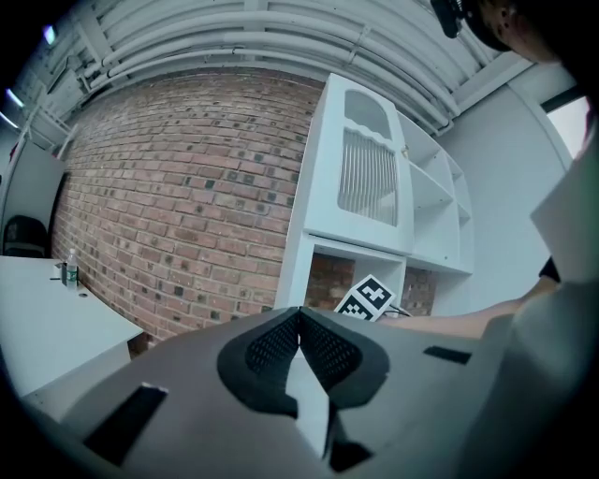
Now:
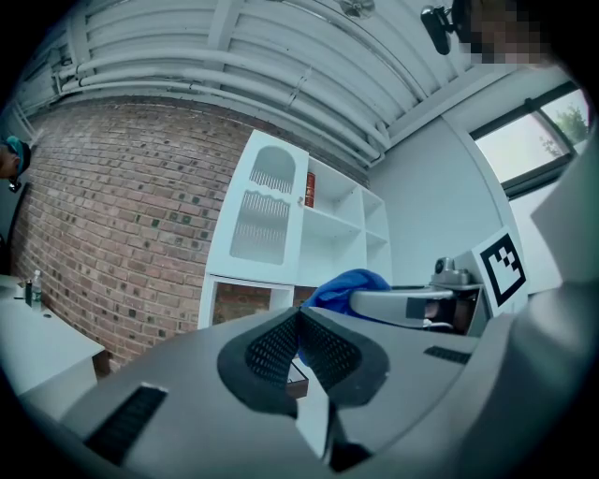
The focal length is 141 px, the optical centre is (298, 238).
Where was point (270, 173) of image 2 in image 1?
[364, 116]
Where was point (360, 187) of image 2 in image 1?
[444, 151]
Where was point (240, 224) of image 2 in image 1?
[345, 168]
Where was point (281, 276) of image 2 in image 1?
[395, 242]
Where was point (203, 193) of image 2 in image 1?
[267, 150]
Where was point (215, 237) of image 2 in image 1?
[316, 179]
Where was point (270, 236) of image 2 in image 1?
[379, 188]
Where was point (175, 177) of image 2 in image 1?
[231, 134]
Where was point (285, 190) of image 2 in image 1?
[386, 136]
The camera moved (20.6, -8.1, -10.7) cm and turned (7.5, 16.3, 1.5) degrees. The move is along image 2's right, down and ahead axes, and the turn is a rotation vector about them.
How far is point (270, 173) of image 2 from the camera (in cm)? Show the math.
In image 1: (364, 116)
Lens distortion: too large to triangulate
Estimated depth ≈ 55.3 cm
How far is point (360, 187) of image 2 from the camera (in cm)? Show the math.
In image 1: (444, 151)
Lens distortion: too large to triangulate
Estimated depth ≈ 86.9 cm
